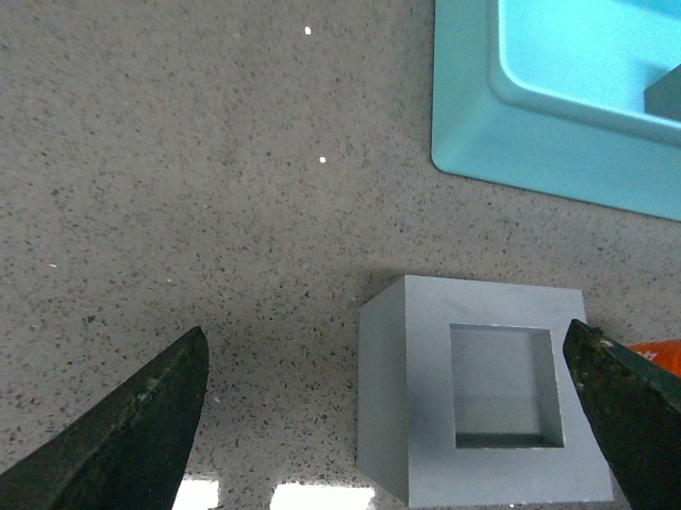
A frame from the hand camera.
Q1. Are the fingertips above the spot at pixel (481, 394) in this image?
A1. yes

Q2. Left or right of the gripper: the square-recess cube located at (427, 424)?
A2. right

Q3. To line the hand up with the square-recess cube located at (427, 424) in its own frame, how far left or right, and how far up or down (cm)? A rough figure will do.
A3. right by 2 centimeters; down by 7 centimeters

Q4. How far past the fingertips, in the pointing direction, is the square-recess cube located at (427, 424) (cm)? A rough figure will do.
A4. 3 centimeters

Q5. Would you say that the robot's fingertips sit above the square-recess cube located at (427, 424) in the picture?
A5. yes

